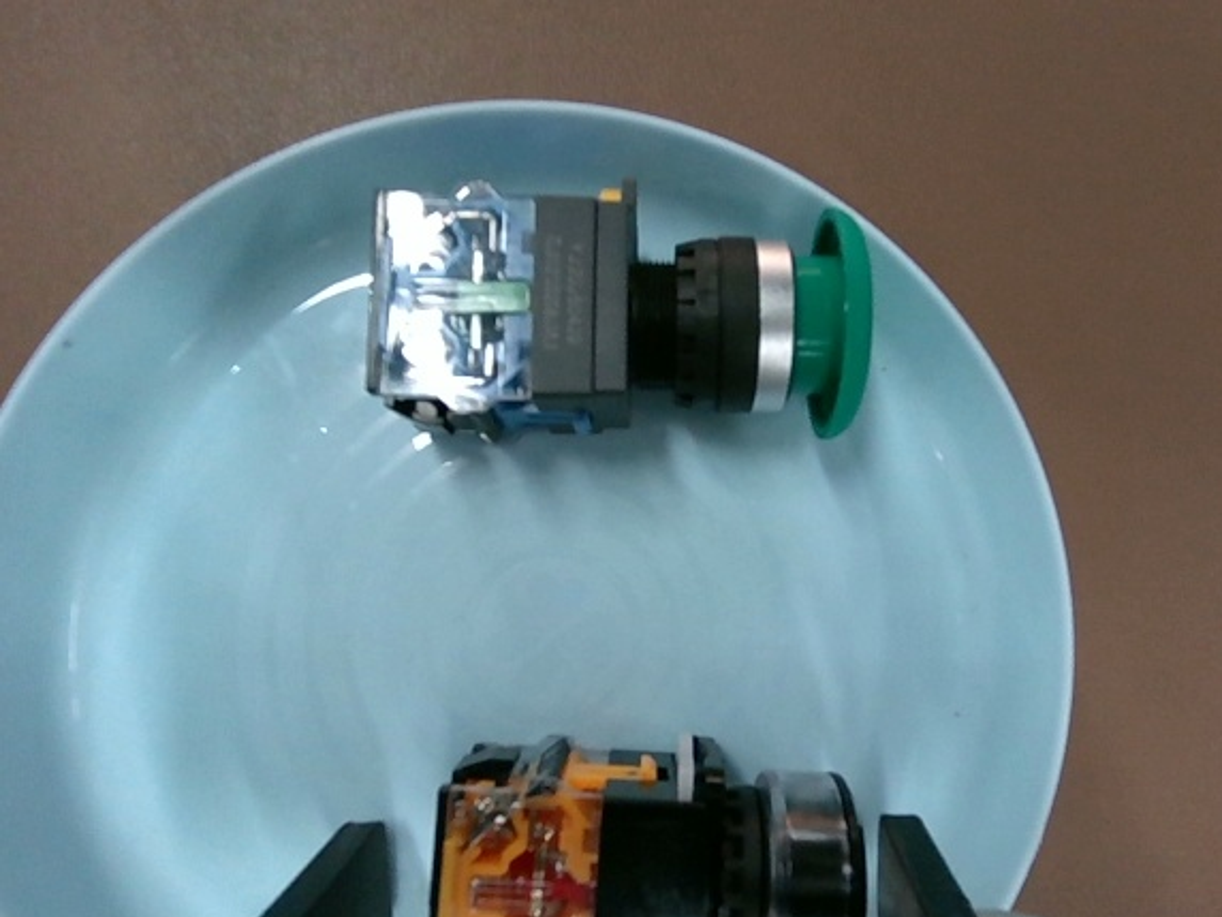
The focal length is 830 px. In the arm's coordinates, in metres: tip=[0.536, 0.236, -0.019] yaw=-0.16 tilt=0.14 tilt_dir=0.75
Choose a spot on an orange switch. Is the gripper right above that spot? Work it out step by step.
Orange switch: at (612, 888)
Where the gripper would land: (638, 835)
Gap right in the image: about -0.005 m
Gap up in the image: about 0.004 m
Image right, in the arm's axes = (cos(yaw), sin(yaw)) = (cos(-0.16), sin(-0.16)) = (0.987, -0.159)
Image up, in the arm's axes = (-sin(yaw), cos(yaw)) = (0.159, 0.987)
Move = gap right * image right + gap up * image up = -0.005 * (0.987, -0.159) + 0.004 * (0.159, 0.987) = (-0.004, 0.005) m
Goal = tip + move = (0.536, 0.236) + (-0.004, 0.005) = (0.532, 0.241) m
Distance to move = sqrt((-0.004)^2 + 0.005^2) = 0.006 m
Lined up (within 0.02 m)? 0.006 < 0.02, so yes
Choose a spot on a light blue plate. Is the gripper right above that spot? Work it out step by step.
Light blue plate: at (193, 642)
Where the gripper would land: (638, 835)
Gap right in the image: about -0.080 m
Gap up in the image: about 0.042 m
Image right, in the arm's axes = (cos(yaw), sin(yaw)) = (cos(-0.16), sin(-0.16)) = (0.987, -0.159)
Image up, in the arm's axes = (-sin(yaw), cos(yaw)) = (0.159, 0.987)
Move = gap right * image right + gap up * image up = -0.080 * (0.987, -0.159) + 0.042 * (0.159, 0.987) = (-0.072, 0.054) m
Goal = tip + move = (0.536, 0.236) + (-0.072, 0.054) = (0.464, 0.290) m
Distance to move = sqrt((-0.072)^2 + 0.054^2) = 0.090 m
Lined up (within 0.02 m)? 0.090 >= 0.02, so no
